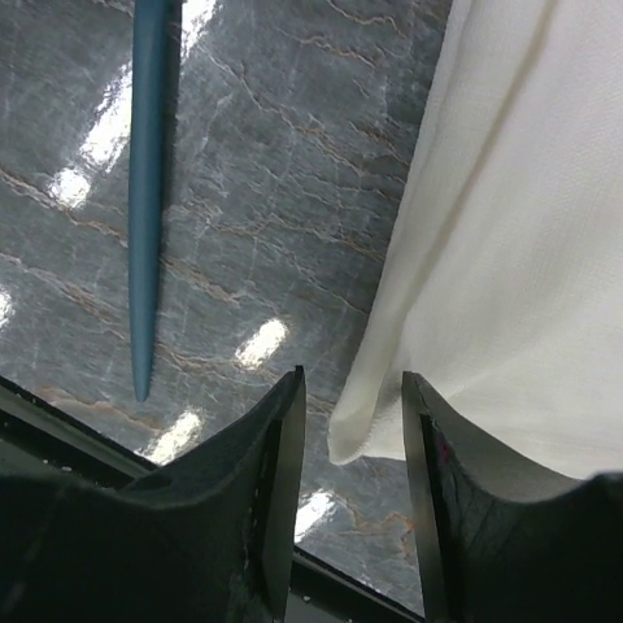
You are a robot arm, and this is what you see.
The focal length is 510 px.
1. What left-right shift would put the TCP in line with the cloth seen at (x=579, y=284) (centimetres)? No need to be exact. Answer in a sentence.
The horizontal offset in the image from the tool tip to the cloth seen at (x=579, y=284) is 7 centimetres right.
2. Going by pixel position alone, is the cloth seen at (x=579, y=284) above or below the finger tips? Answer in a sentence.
In the image, the cloth seen at (x=579, y=284) is above the finger tips.
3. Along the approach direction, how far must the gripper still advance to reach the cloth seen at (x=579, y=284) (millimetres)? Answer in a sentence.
To be level with the cloth seen at (x=579, y=284), the gripper must still advance 32 millimetres.
